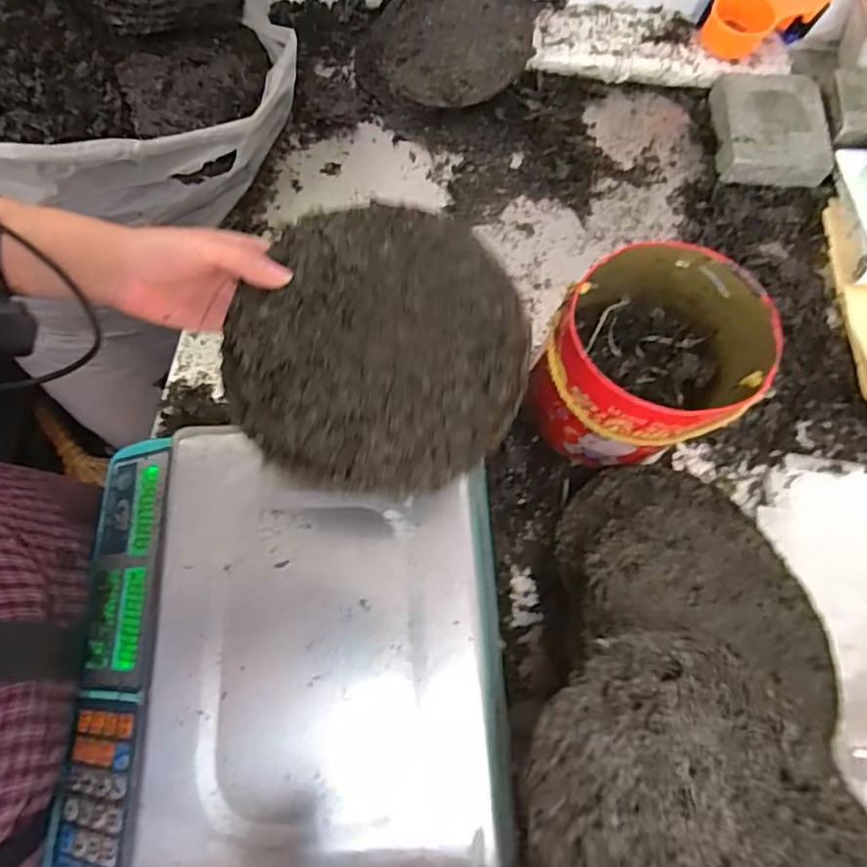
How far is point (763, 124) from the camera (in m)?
0.746
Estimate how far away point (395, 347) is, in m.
0.385
